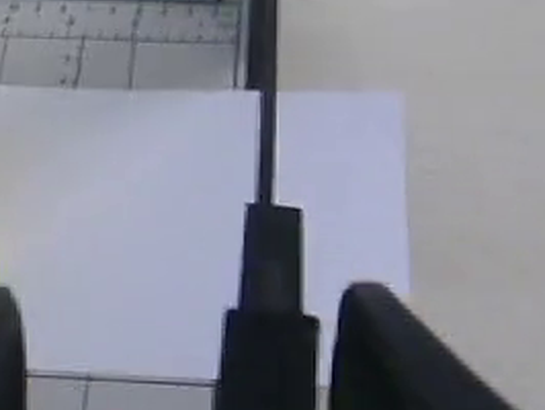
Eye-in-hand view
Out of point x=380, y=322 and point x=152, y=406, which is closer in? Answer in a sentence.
The closer one is point x=380, y=322.
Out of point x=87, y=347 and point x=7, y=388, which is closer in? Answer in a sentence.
The closer one is point x=7, y=388.
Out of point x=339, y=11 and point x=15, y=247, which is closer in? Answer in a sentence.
The closer one is point x=15, y=247.
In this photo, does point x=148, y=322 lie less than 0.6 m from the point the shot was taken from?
Yes.
